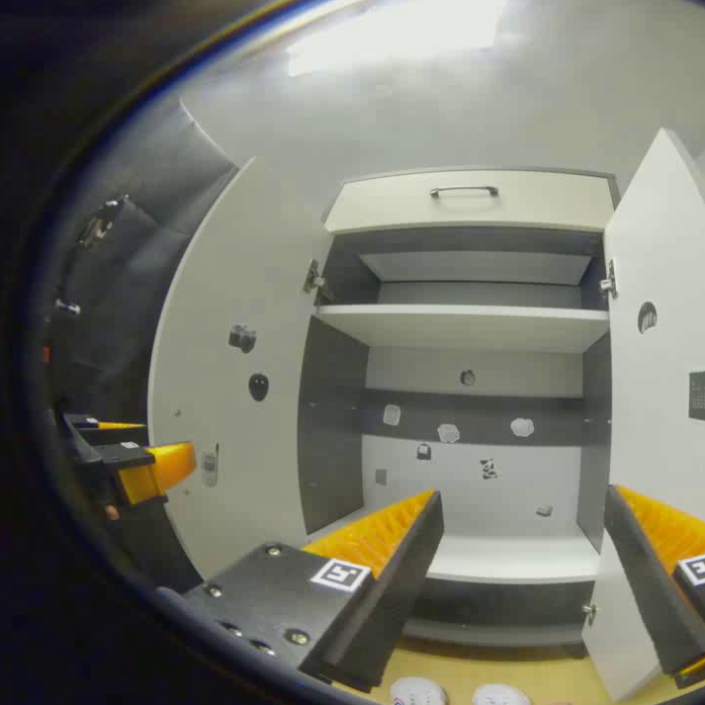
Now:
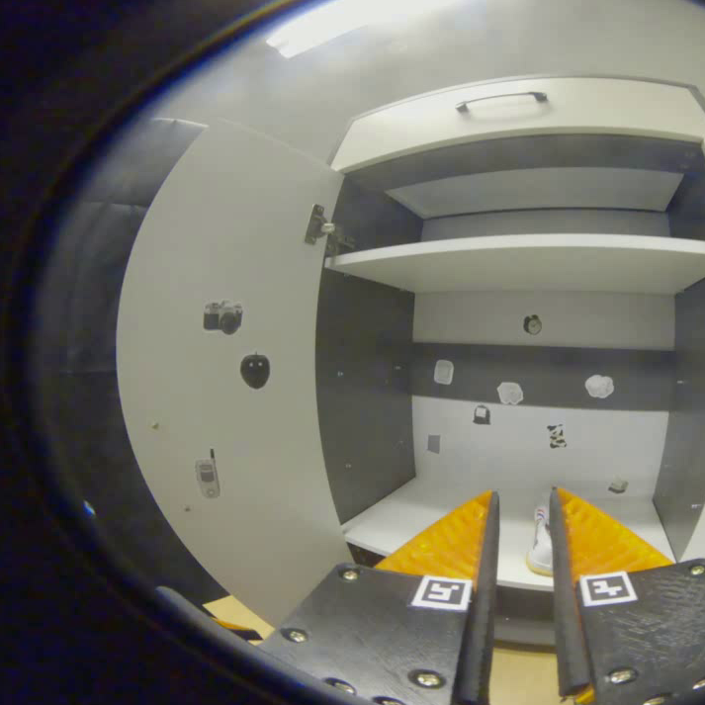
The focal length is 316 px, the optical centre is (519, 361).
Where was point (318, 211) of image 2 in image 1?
[314, 265]
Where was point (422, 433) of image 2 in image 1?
[370, 468]
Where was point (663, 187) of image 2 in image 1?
[576, 266]
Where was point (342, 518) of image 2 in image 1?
[308, 530]
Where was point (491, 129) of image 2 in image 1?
[455, 218]
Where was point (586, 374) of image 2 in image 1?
[511, 417]
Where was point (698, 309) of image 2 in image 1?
[600, 365]
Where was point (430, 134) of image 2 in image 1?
[406, 215]
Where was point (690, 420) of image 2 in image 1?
[597, 452]
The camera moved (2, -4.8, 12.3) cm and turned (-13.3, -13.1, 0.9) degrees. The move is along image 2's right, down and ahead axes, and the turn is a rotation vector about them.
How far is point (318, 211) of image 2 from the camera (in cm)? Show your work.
In image 1: (314, 265)
Lens distortion: too large to triangulate
Depth ≈ 30.5 cm
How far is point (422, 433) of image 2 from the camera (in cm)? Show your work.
In image 1: (370, 468)
Lens distortion: too large to triangulate
Depth ≈ 62.0 cm
